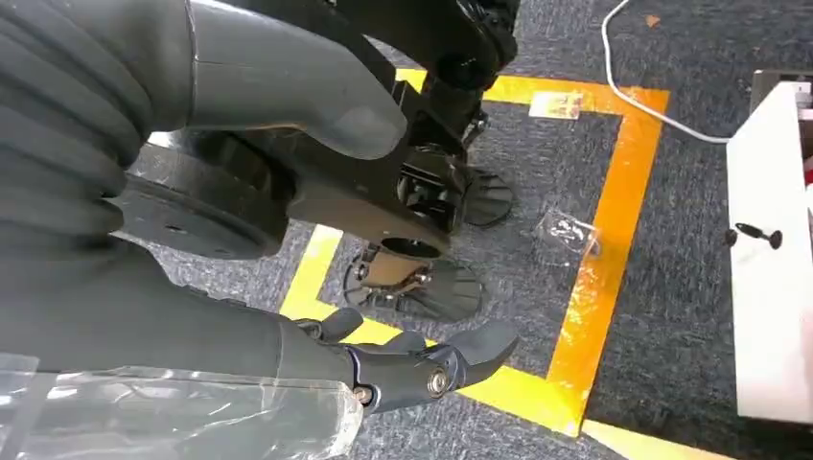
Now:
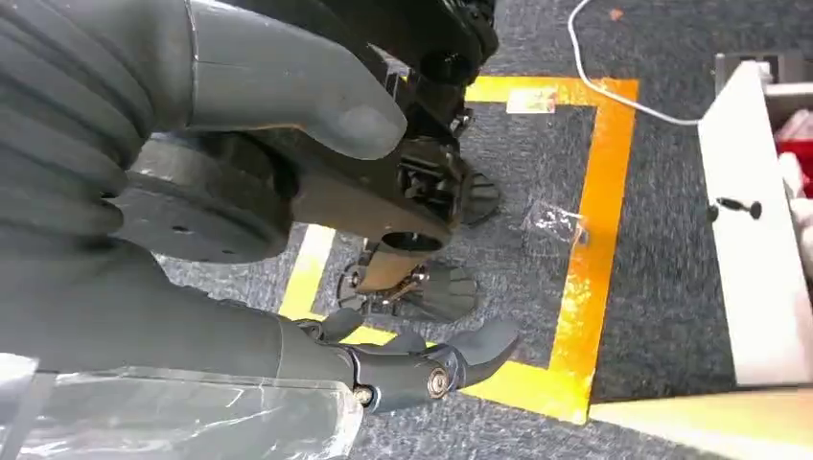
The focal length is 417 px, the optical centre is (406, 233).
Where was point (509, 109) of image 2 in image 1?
[532, 112]
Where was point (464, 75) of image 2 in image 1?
[480, 80]
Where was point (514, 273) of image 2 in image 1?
[521, 279]
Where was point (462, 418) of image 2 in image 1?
[455, 418]
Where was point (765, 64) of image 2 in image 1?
[806, 84]
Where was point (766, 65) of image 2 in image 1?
[807, 86]
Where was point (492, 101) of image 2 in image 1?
[515, 101]
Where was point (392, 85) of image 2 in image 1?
[399, 92]
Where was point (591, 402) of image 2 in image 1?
[585, 415]
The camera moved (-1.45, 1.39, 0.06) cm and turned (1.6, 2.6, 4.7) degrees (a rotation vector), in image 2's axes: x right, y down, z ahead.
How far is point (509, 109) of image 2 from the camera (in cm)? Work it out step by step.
In image 1: (532, 112)
Lens distortion: small
Corrected for the turn = (532, 112) rotated by (-1.6, -2.6, -4.7) degrees = (501, 117)
Shift in x = 501 - 509 = -8 px, too small to triangulate
Estimated depth: about 78.9 cm
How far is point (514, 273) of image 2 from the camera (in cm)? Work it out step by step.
In image 1: (521, 279)
Lens distortion: small
Corrected for the turn = (521, 279) rotated by (-1.6, -2.6, -4.7) degrees = (505, 281)
Shift in x = 505 - 514 = -9 px, too small to triangulate
Estimated depth: about 67.6 cm
